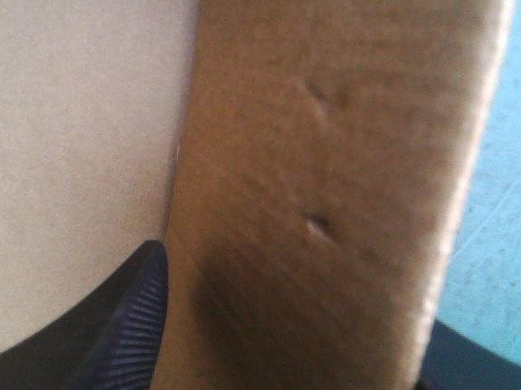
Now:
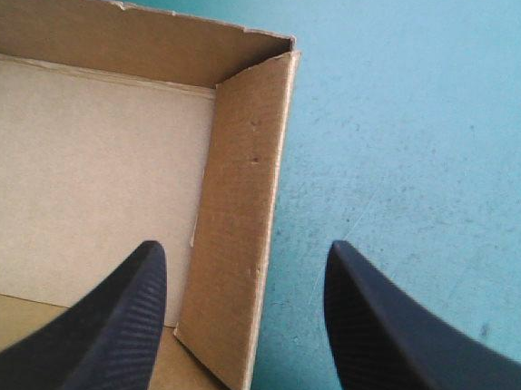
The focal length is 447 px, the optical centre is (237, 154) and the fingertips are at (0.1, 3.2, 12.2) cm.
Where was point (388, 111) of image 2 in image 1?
out of view
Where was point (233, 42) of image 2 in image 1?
out of view
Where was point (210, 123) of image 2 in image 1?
[187, 20]
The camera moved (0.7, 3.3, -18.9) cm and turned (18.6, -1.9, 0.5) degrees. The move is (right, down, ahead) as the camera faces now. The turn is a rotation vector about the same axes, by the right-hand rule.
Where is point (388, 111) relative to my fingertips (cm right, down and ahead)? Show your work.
Match in image 1: out of view, so can't triangulate
Depth: about 34.0 cm
Right of the camera = (x - centre x) * depth / focal length = (388 - 237) * 34.0 / 447 = 11.5 cm
Down from the camera = (y - centre y) * depth / focal length = (111 - 154) * 34.0 / 447 = -3.3 cm
From the fingertips = (right, down, depth) - fingertips = (11.5, -3.3, 34.0) - (0.1, 3.2, 12.2) = (11.4, -6.5, 21.8) cm
Between the fingers? no
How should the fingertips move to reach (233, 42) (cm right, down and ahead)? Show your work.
Match in image 1: out of view, so can't triangulate
Depth: about 25.3 cm
Right of the camera = (x - centre x) * depth / focal length = (233 - 237) * 25.3 / 447 = -0.2 cm
Down from the camera = (y - centre y) * depth / focal length = (42 - 154) * 25.3 / 447 = -6.3 cm
From the fingertips = (right, down, depth) - fingertips = (-0.2, -6.3, 25.3) - (0.1, 3.2, 12.2) = (-0.3, -9.5, 13.1) cm
Between the fingers? no
